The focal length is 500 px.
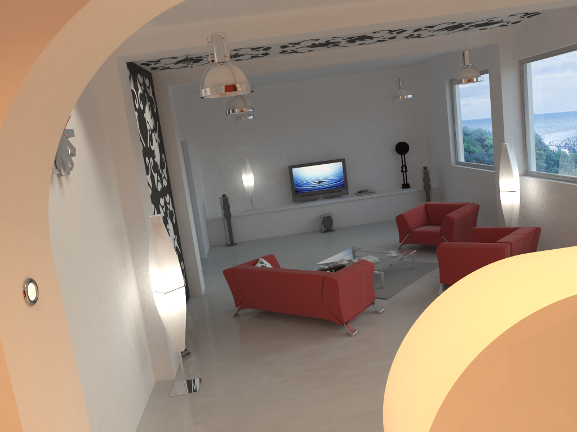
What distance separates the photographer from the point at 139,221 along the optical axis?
4.97 metres

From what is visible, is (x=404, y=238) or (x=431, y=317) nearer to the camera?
(x=431, y=317)

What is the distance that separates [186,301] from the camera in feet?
25.2

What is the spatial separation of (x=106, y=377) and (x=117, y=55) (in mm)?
2895

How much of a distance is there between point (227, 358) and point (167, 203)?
266cm

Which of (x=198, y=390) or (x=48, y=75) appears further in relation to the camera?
(x=198, y=390)

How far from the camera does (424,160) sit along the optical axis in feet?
40.2

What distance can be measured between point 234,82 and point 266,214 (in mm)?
8337

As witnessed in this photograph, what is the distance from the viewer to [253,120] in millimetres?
11841

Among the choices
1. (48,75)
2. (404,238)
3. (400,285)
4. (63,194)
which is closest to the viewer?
(48,75)

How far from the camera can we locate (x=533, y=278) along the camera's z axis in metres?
1.94

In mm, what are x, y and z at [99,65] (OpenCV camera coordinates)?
(-738, -589, 1952)

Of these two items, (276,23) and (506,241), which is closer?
(276,23)

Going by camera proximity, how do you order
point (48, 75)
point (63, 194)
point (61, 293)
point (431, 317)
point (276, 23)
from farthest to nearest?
point (276, 23), point (63, 194), point (61, 293), point (431, 317), point (48, 75)

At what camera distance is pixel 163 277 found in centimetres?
469

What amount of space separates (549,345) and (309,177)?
10.3 metres

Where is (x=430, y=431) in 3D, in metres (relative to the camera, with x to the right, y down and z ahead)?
(0.50, 0.76, 1.76)

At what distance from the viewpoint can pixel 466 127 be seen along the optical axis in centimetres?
1008

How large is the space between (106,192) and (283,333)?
9.07 feet

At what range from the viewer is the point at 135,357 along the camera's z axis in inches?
184

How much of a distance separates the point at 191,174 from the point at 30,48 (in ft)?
28.9

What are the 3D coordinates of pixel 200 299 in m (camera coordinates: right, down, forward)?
(-1.37, 1.30, 7.79)

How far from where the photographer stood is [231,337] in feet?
20.2
